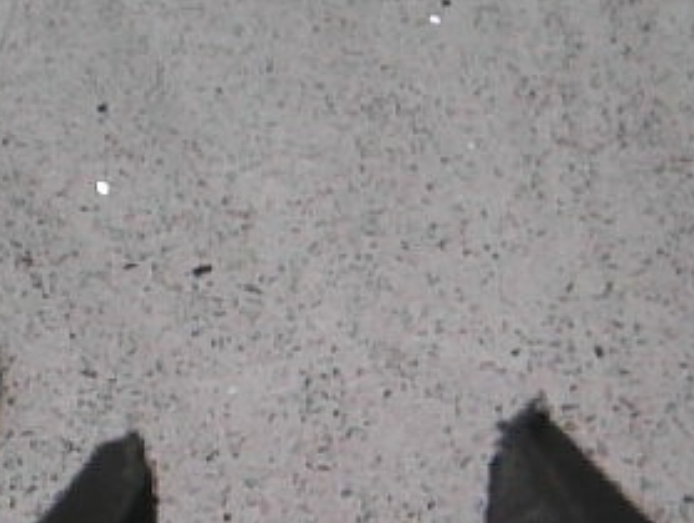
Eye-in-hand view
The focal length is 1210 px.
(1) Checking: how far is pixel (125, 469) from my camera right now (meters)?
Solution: 0.10
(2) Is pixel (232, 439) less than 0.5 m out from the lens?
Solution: Yes
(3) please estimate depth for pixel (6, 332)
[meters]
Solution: 0.37
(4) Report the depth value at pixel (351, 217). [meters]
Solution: 0.35
